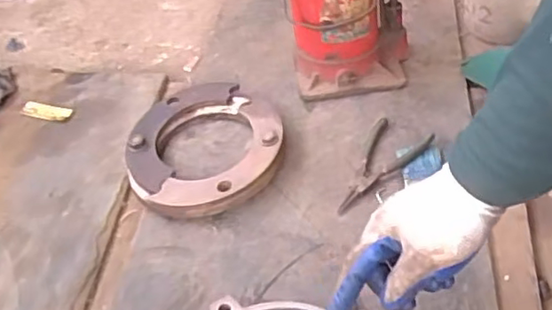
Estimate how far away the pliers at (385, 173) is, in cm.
71.8
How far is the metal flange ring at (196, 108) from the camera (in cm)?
75.7
